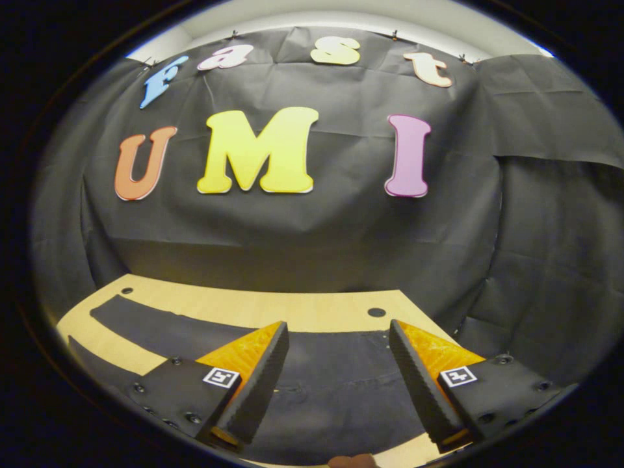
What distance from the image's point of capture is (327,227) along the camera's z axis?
2.315 ft

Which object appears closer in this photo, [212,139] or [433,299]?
[212,139]

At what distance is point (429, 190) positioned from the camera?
2.296 feet

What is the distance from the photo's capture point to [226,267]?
70.7 cm

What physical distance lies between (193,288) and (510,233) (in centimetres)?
146.4

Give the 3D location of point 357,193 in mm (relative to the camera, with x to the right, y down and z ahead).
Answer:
(154, -159, 687)

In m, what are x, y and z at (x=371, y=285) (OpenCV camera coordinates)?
(0.229, 0.227, 0.766)

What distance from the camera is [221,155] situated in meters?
0.625

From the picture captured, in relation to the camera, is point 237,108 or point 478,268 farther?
point 478,268

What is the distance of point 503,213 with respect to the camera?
718 millimetres

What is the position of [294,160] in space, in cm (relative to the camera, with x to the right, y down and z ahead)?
(-6.3, -27.7, 65.4)

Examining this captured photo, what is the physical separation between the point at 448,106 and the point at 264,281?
1161 mm

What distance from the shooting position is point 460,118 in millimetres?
633

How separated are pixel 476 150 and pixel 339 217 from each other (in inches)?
30.35

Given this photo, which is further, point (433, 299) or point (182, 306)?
point (433, 299)

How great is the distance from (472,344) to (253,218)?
113.3 cm

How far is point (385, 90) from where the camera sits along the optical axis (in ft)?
2.049

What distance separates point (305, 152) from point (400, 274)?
2.080 ft

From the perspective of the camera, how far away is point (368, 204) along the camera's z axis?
27.55 inches

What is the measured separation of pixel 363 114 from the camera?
2.107 ft

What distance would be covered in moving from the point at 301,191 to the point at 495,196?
92.5cm
